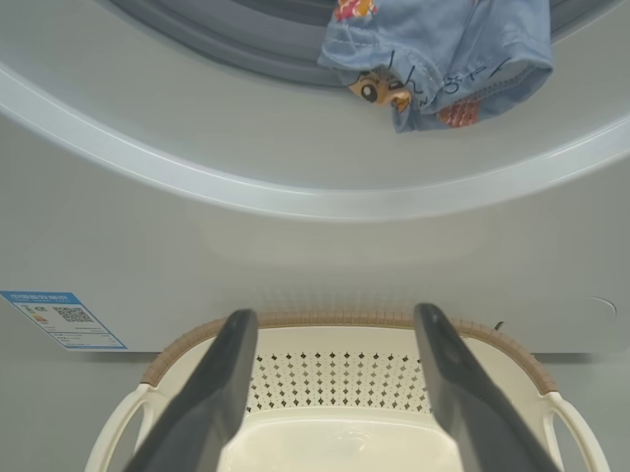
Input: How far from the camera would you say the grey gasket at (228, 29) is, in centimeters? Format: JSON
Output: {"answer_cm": 21}
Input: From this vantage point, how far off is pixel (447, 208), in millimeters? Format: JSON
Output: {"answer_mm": 255}
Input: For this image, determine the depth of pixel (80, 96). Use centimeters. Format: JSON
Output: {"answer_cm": 23}
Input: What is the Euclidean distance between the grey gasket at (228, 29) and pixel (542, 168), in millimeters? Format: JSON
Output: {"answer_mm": 194}
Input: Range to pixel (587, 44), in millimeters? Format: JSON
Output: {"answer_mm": 194}
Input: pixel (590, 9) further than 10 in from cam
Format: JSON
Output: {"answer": false}
